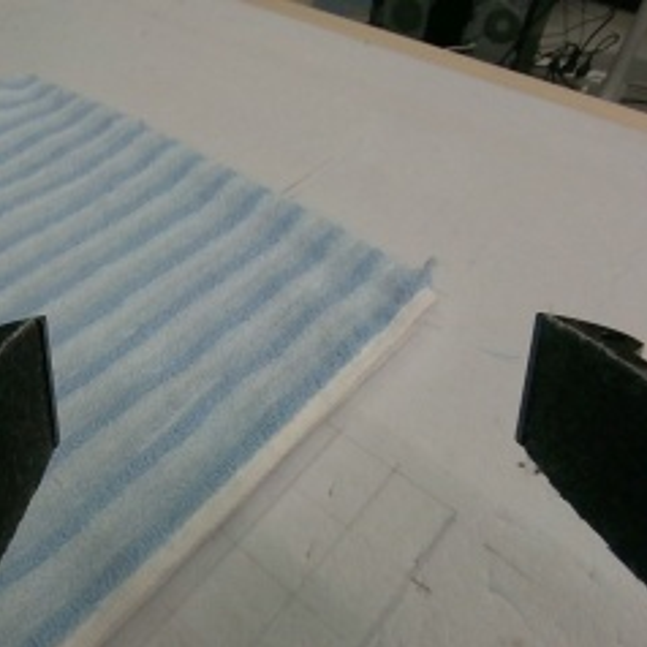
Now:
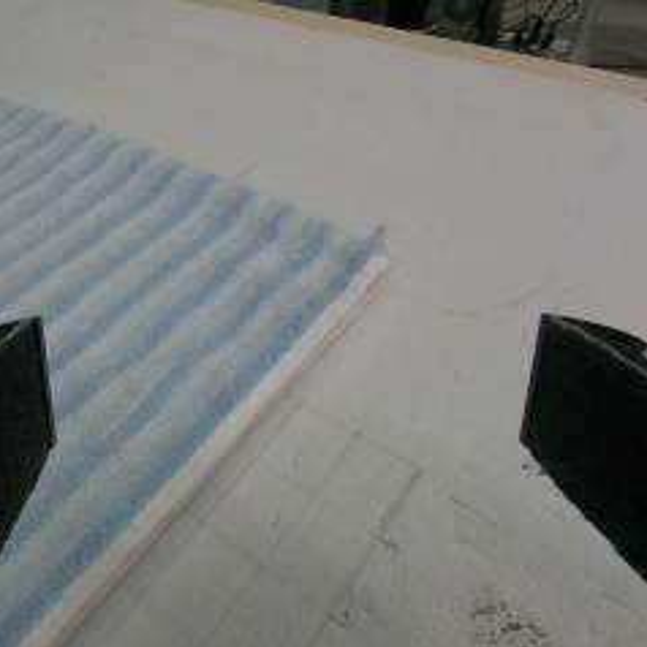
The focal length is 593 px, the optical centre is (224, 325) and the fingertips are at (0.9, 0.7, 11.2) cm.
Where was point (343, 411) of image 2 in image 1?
[382, 445]
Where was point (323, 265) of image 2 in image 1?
[370, 292]
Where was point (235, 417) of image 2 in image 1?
[276, 441]
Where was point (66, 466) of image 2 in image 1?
[104, 473]
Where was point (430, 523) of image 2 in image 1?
[464, 569]
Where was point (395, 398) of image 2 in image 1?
[435, 436]
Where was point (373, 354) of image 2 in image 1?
[416, 390]
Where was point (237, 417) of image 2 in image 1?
[279, 441]
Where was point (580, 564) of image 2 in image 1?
[613, 628]
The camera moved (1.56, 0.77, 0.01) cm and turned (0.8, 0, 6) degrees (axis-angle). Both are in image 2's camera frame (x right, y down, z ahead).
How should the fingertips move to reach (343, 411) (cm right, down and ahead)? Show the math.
Same point in image 1: (382, 445)
Lens distortion: small
With the camera's turn undone = (382, 445) rotated by (-0.8, 0, -6) degrees = (395, 436)
Parallax in x = 395 − 343 = 52 px
Pixels from centre = 395 − 224 = 171 px
Depth = (focal length × move right − pixels from centre × move ahead) ÷ parallax = (593 × 1.56 − 171 × 0.01) ÷ 52 = (925.08 − 1.71) ÷ 52 = 923.37 ÷ 52 = 17.8 cm
Right of the camera = (x − centre x) × depth ÷ focal length = (343 − 224) × 17.8 ÷ 593 = 3.6 cm
Down from the camera = (y − centre y) × depth ÷ focal length = (411 − 325) × 17.8 ÷ 593 = 2.6 cm
Offset = (right, down, depth) − fingertips = (3.6, 2.6, 17.8) − (0.9, 0.7, 11.2) = (2.7, 1.9, 6.6) cm
Would the fingertips close on that exact spot? no
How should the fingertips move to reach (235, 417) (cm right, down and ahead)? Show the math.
Same point in image 1: (276, 441)
Lens distortion: small
With the camera's turn undone = (276, 441) rotated by (-0.8, 0, -6) degrees = (288, 444)
Parallax in x = 288 − 235 = 53 px
Pixels from centre = 288 − 224 = 64 px
Depth = (focal length × move right − pixels from centre × move ahead) ÷ parallax = (593 × 1.56 − 64 × 0.01) ÷ 53 = (925.08 − 0.64) ÷ 53 = 924.44 ÷ 53 = 17.4 cm
Right of the camera = (x − centre x) × depth ÷ focal length = (235 − 224) × 17.4 ÷ 593 = 0.3 cm
Down from the camera = (y − centre y) × depth ÷ focal length = (417 − 325) × 17.4 ÷ 593 = 2.7 cm
Offset = (right, down, depth) − fingertips = (0.3, 2.7, 17.4) − (0.9, 0.7, 11.2) = (-0.6, 2.0, 6.2) cm
Would the fingertips close on that exact spot? no
